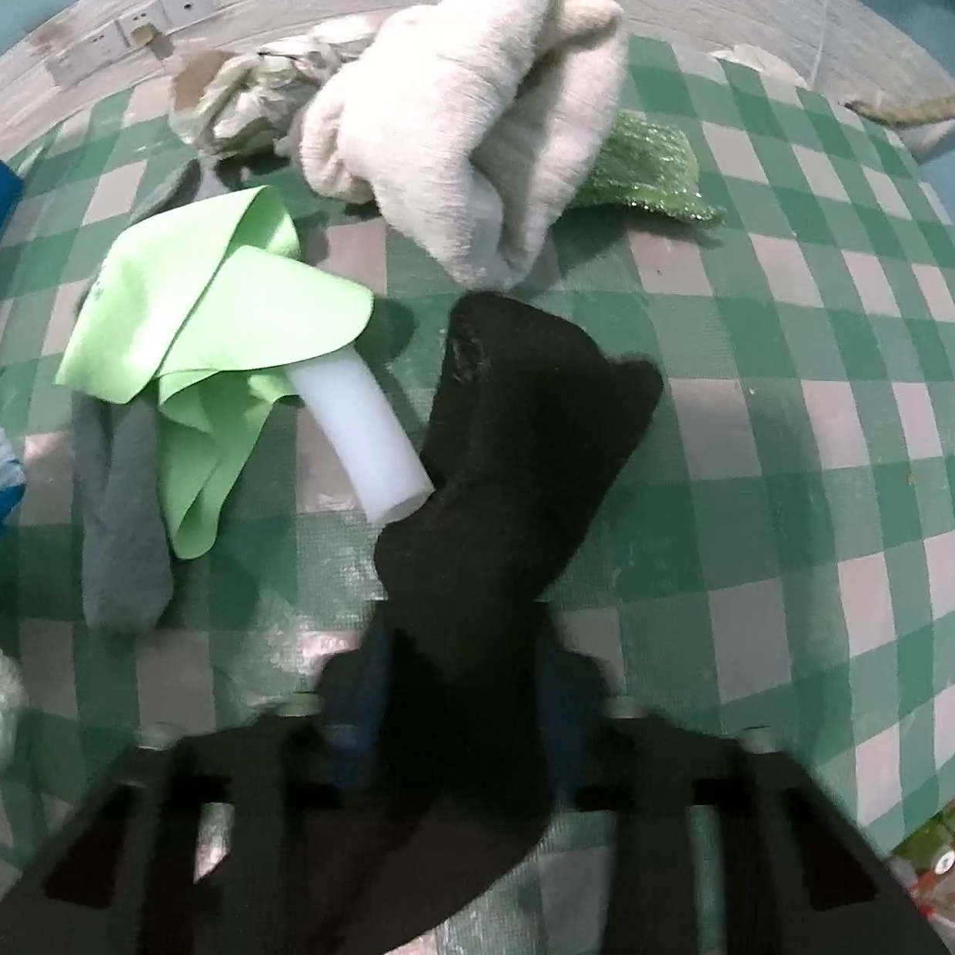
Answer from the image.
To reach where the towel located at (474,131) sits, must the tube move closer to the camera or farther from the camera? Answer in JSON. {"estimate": "closer"}
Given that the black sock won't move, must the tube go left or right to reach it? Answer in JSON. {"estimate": "right"}
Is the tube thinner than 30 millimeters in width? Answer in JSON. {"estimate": true}
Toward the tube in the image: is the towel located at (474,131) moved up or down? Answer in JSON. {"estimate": "down"}
